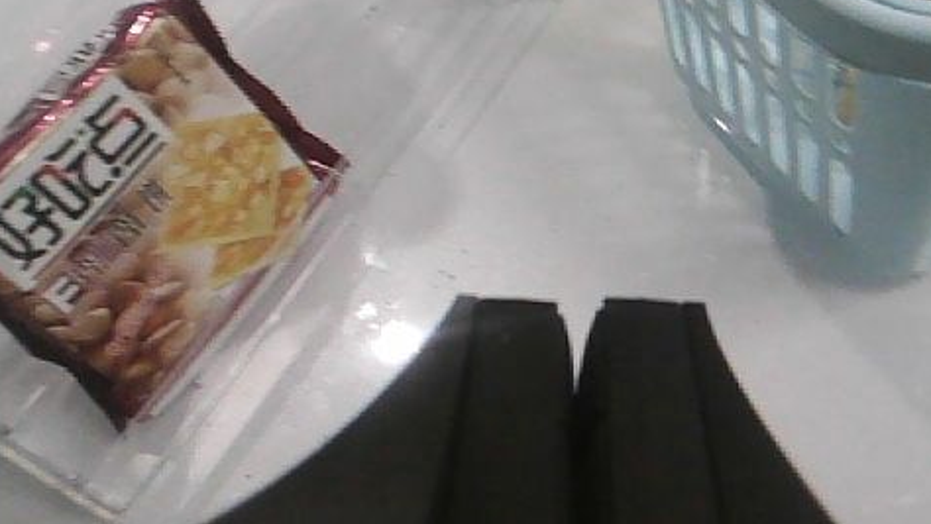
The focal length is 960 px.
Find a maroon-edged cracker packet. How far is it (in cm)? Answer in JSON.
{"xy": [140, 199], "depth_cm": 38.0}
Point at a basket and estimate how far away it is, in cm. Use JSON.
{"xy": [896, 120], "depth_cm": 30.8}
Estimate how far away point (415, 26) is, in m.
0.546
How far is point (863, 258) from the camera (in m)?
0.400
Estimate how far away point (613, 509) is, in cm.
7.8
